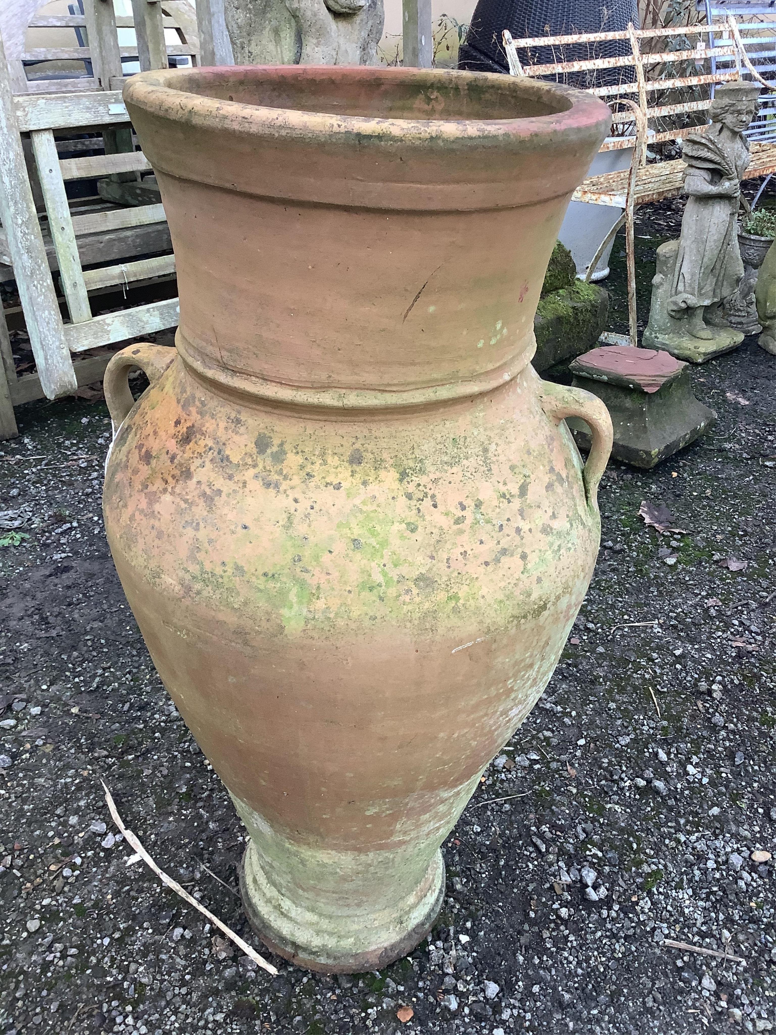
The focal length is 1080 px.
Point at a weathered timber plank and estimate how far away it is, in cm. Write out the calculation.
Position in the image: (61, 225)
Edge pixels: (40, 130), (80, 322)
Span in pixels = √((80 - 40)² + (322 - 130)²) = 196 px
Physical span ≈ 40.1 cm
Depth = focal length · physical span / span in pixels = 1080 · 40.1 / 196 = 221.0 cm
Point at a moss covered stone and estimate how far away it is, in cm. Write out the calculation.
Position in the image: (568, 322)
Edge pixels: (536, 370), (595, 285)
Span in pixels = √((595 - 536)² + (370 - 285)²) = 103 px
Physical span ≈ 25.5 cm
Depth = focal length · physical span / span in pixels = 1080 · 25.5 / 103 = 267.4 cm
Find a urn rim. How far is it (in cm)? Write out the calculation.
Position in the image: (392, 127)
Edge pixels: (127, 90), (607, 115)
Span in pixels = √((607 - 127)² + (115 - 90)²) = 481 px
Physical span ≈ 50.8 cm
Depth = focal length · physical span / span in pixels = 1080 · 50.8 / 481 = 114.1 cm
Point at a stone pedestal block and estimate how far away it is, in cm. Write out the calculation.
Position in the image: (641, 402)
Edge pixels: (579, 356), (692, 441)
Span in pixels = √((692 - 579)² + (441 - 356)²) = 141 px
Physical span ≈ 31.4 cm
Depth = focal length · physical span / span in pixels = 1080 · 31.4 / 141 = 240.5 cm
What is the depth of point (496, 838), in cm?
158.5
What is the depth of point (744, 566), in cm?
209.5
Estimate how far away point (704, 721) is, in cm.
175.9
